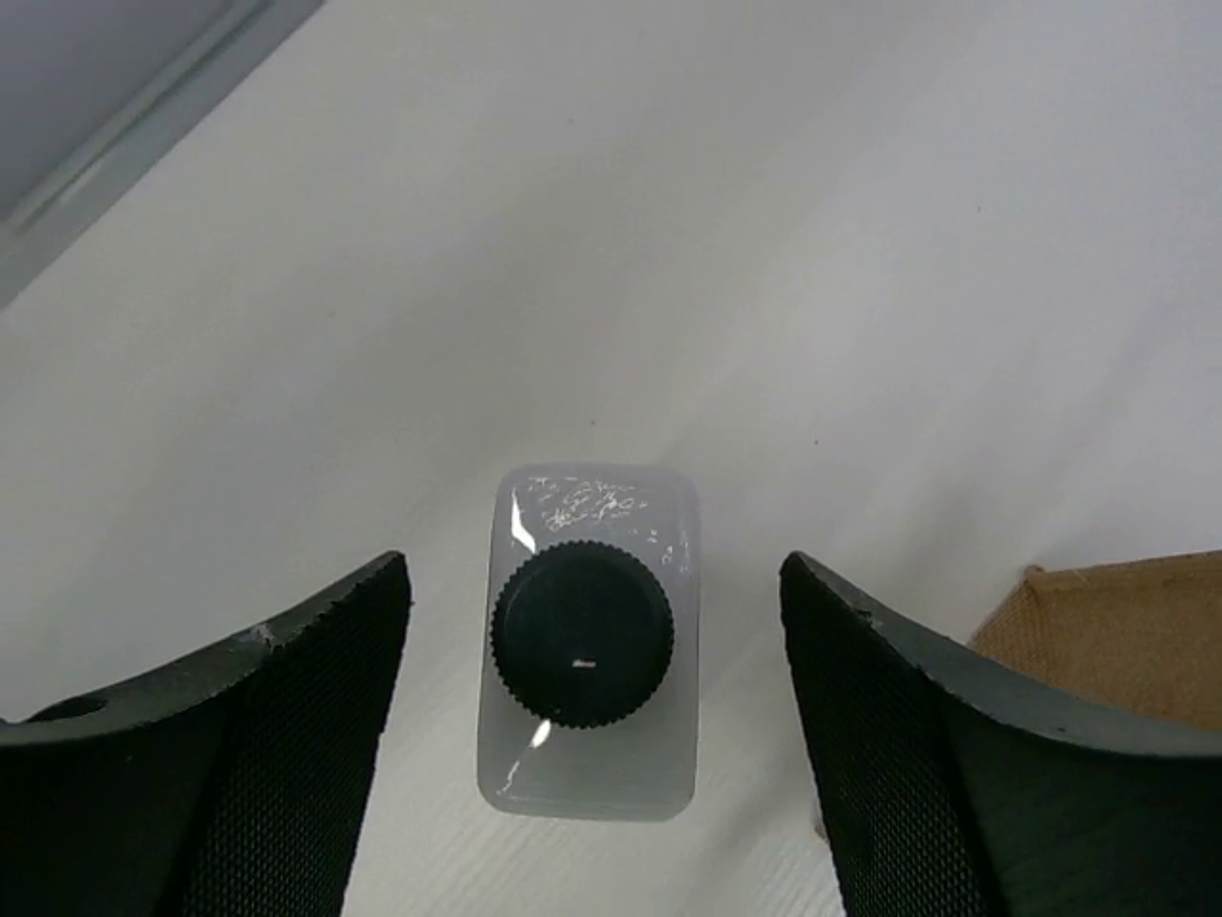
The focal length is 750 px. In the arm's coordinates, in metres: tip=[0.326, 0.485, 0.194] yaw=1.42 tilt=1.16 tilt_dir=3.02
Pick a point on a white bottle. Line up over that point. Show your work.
White bottle: at (583, 669)
Where the gripper would land: (592, 566)
Offset right in the picture ~ -0.001 m
Offset up in the picture ~ -0.019 m
Picture right, in the arm's axes = (cos(yaw), sin(yaw)) = (cos(1.42), sin(1.42)) = (0.150, 0.989)
Picture up, in the arm's axes = (-sin(yaw), cos(yaw)) = (-0.989, 0.150)
Move = offset right * picture right + offset up * picture up = -0.001 * (0.150, 0.989) + (-0.019) * (-0.989, 0.150) = (0.019, -0.004) m
New position = tip + move = (0.326, 0.485) + (0.019, -0.004) = (0.345, 0.481) m
Length of the move = sqrt(0.019**2 + (-0.004)**2) = 0.019 m
Lined up to begin with (within 0.02 m)? 0.019 < 0.02, so yes
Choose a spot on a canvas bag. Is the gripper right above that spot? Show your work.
Canvas bag: at (1119, 631)
Where the gripper would land: (592, 566)
Offset right in the picture ~ 0.153 m
Offset up in the picture ~ -0.006 m
Picture right, in the arm's axes = (cos(yaw), sin(yaw)) = (cos(1.42), sin(1.42)) = (0.150, 0.989)
Picture up, in the arm's axes = (-sin(yaw), cos(yaw)) = (-0.989, 0.150)
Move = offset right * picture right + offset up * picture up = 0.153 * (0.150, 0.989) + (-0.006) * (-0.989, 0.150) = (0.029, 0.150) m
New position = tip + move = (0.326, 0.485) + (0.029, 0.150) = (0.355, 0.635) m
Length of the move = sqrt(0.029**2 + 0.150**2) = 0.153 m
Lined up (within 0.02 m)? 0.153 >= 0.02, so no
